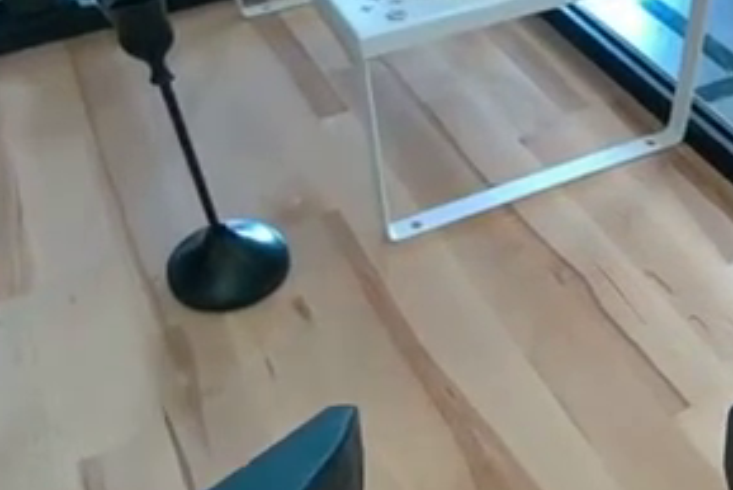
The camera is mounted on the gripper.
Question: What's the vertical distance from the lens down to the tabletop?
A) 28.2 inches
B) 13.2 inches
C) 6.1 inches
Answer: B)

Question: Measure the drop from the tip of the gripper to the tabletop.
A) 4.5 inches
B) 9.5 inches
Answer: B)

